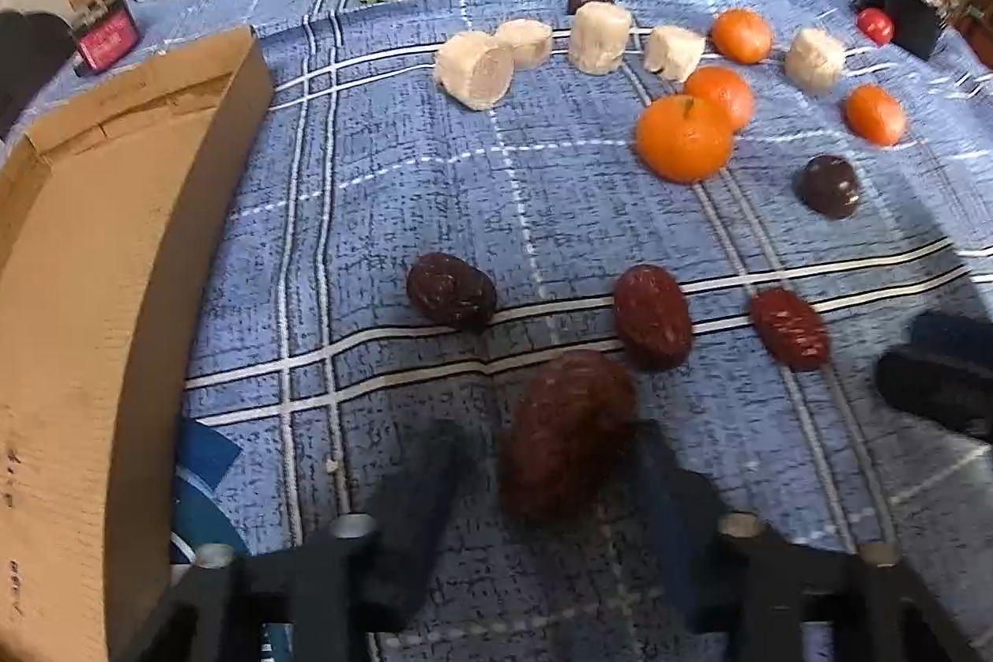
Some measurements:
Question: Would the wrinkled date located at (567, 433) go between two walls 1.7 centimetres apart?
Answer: no

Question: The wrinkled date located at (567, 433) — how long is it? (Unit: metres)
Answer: 0.044 metres

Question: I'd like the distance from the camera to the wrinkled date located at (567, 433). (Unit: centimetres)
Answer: 10.7 centimetres

